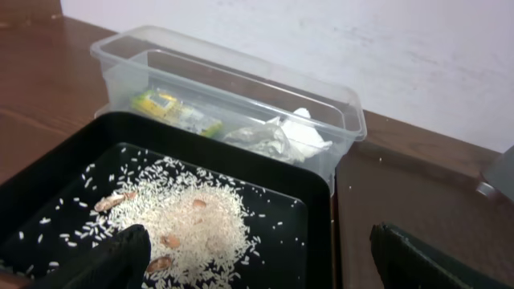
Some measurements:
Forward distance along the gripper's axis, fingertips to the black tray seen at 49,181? 126 millimetres from the fingertips.
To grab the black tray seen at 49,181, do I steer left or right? That's left.
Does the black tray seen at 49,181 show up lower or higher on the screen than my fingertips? The black tray seen at 49,181 is higher in the image.
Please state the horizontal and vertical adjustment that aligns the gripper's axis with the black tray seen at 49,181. Shift 191 millimetres to the left and 61 millimetres down.
